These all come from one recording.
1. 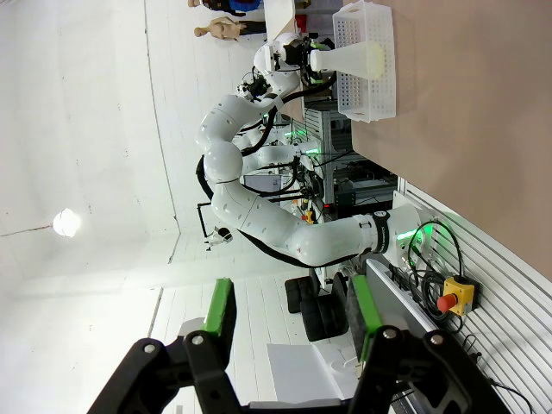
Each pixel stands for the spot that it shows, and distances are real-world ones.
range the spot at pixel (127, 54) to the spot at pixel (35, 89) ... 1.46 m.
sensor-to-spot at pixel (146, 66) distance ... 3.40 m.
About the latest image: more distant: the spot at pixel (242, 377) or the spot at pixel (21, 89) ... The spot at pixel (21, 89).
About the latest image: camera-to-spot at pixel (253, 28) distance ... 3.35 m.
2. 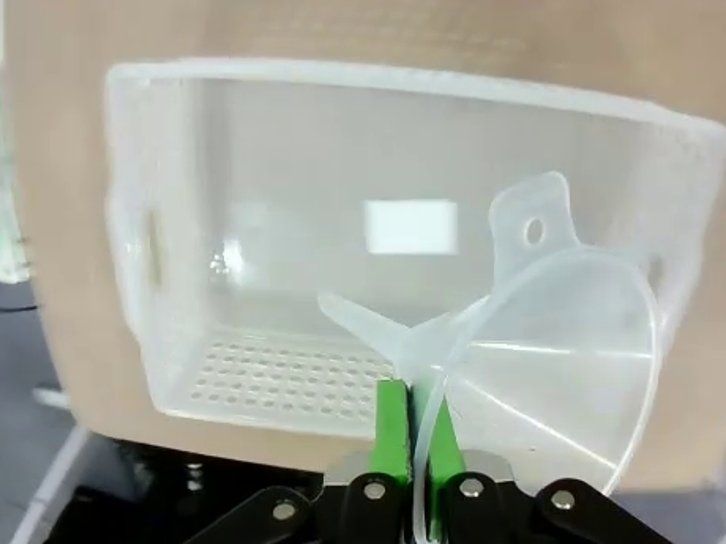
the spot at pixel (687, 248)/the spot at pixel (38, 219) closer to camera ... The spot at pixel (687, 248).
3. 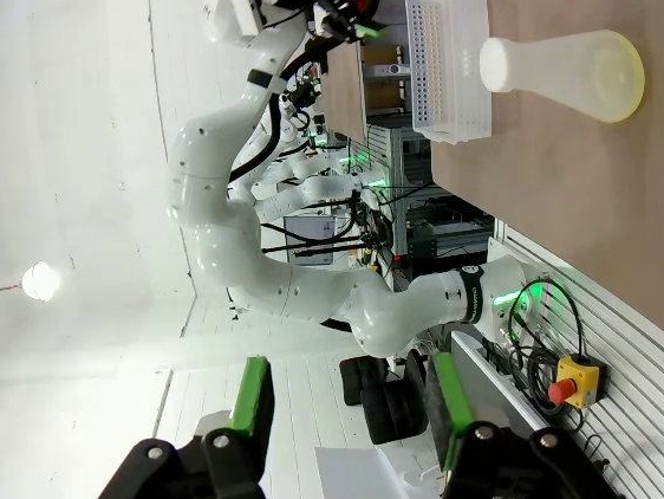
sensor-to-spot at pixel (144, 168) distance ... 3.77 m.
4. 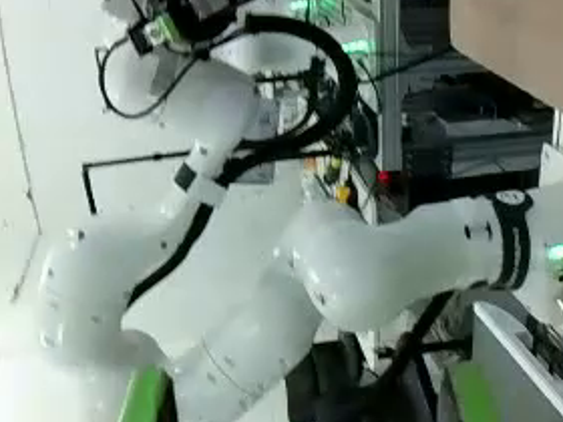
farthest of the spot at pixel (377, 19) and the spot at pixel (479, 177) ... The spot at pixel (479, 177).
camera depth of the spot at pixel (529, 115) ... 2.33 m.
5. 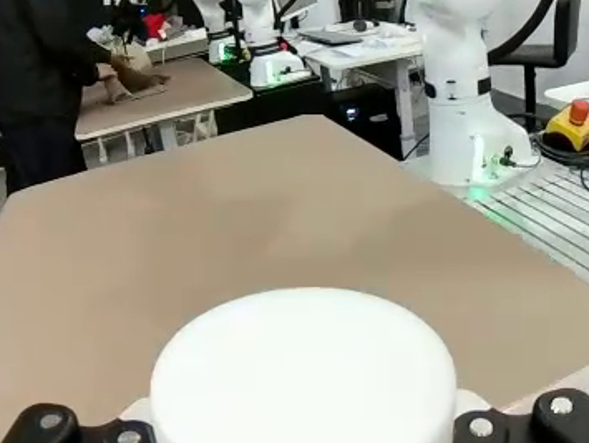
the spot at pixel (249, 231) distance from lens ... 0.70 m.
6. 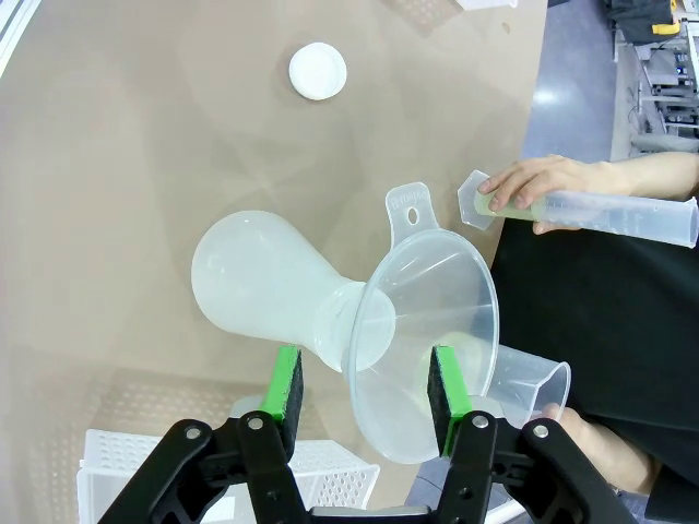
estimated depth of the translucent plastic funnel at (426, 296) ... 0.18 m.
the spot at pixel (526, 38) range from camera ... 0.51 m.
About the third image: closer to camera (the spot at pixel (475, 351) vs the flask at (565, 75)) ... The flask at (565, 75).
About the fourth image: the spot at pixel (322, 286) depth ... 0.78 m.
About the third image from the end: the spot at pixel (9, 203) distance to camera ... 4.17 m.
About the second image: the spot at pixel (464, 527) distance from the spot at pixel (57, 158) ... 0.35 m.
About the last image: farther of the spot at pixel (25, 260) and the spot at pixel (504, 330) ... The spot at pixel (504, 330).
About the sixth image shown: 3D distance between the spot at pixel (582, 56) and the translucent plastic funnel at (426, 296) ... 3.33 m.
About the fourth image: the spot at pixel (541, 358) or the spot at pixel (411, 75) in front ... The spot at pixel (541, 358).
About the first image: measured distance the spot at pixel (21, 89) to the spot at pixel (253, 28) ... 3.34 m.
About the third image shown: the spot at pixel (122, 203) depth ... 3.84 m.
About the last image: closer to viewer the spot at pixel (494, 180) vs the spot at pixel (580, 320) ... The spot at pixel (494, 180).
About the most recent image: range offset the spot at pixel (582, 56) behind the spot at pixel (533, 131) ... 0.33 m.
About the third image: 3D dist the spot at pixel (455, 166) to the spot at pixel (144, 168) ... 3.61 m.
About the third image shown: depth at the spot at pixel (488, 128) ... 0.68 m.
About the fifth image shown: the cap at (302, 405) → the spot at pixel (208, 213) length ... 0.70 m.
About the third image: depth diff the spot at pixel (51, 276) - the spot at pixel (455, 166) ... 2.85 m.
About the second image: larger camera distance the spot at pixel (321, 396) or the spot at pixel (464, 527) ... The spot at pixel (321, 396).
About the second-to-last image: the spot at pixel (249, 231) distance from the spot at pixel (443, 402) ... 0.62 m.
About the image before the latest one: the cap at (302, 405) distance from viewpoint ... 0.09 m.
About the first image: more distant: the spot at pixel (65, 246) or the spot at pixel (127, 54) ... The spot at pixel (65, 246).
